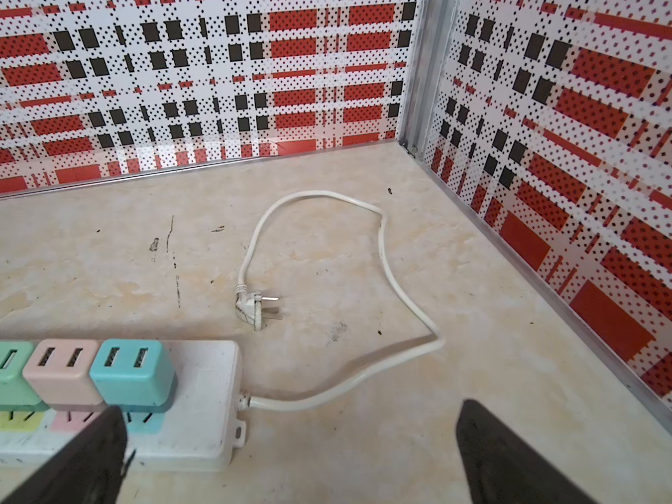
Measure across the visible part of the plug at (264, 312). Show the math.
Real span ≈ 4.4 cm
Endpoints: (236, 302), (280, 318)
Apparent span = √((280 - 236)² + (318 - 302)²) = 47 px
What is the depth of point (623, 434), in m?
0.232
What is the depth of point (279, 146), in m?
0.579
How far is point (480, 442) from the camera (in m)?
0.083
